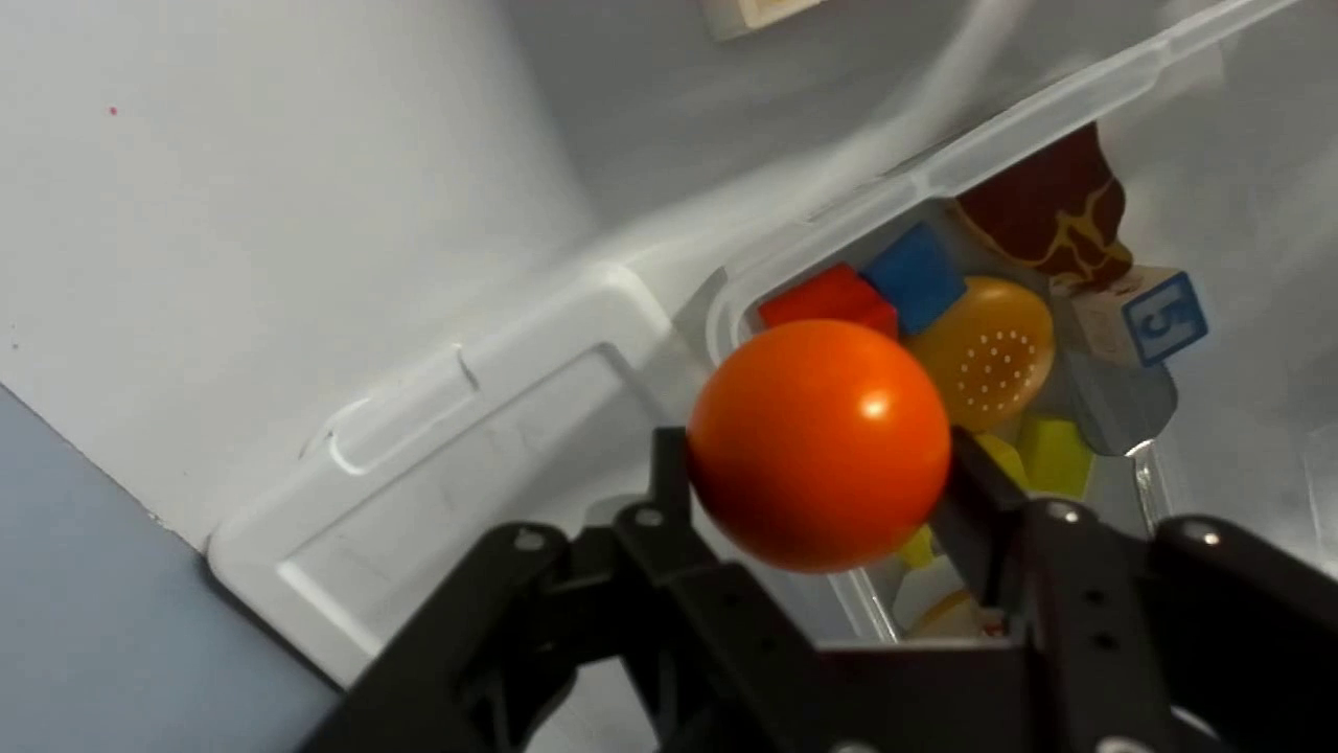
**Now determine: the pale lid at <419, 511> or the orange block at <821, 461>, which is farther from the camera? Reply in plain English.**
I think the pale lid.

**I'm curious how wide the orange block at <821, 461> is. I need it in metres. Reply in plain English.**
Close to 0.050 metres.

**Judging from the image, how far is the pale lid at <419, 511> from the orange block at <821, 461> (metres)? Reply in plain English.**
Roughly 0.222 metres.

